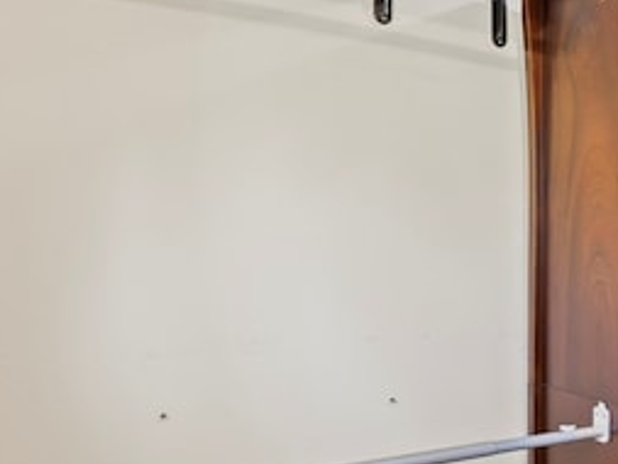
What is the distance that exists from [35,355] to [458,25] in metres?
1.11

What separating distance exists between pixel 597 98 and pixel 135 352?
106 centimetres

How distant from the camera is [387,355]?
1439 millimetres

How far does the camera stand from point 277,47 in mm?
1399

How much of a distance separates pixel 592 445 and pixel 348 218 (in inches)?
28.8

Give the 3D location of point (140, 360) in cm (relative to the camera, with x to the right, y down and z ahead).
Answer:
(-29, 24, 129)

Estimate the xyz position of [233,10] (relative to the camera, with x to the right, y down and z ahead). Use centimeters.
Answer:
(-13, -43, 138)

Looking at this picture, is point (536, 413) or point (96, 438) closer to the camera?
point (96, 438)

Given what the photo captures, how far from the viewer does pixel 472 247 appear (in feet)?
4.98

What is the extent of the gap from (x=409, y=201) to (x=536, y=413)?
2.04ft

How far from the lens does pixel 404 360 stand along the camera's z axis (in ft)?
4.76

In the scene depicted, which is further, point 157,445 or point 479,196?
point 479,196

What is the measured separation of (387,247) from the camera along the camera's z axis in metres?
1.45

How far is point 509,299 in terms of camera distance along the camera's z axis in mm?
1539

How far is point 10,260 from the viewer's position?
124cm

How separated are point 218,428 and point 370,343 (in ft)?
1.15

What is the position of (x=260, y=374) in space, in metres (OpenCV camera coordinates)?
(-0.08, 0.29, 1.35)

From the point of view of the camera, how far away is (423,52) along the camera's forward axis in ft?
4.90

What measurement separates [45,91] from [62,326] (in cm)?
41

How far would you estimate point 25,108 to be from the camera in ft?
4.14
